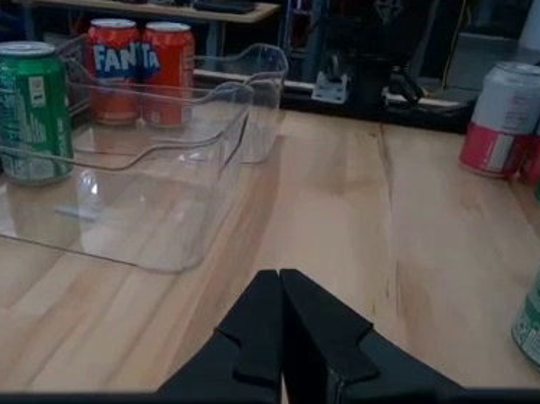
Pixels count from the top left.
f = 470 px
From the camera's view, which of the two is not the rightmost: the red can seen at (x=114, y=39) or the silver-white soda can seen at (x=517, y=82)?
the red can
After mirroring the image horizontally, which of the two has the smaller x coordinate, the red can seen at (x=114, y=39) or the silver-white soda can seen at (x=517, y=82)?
the silver-white soda can
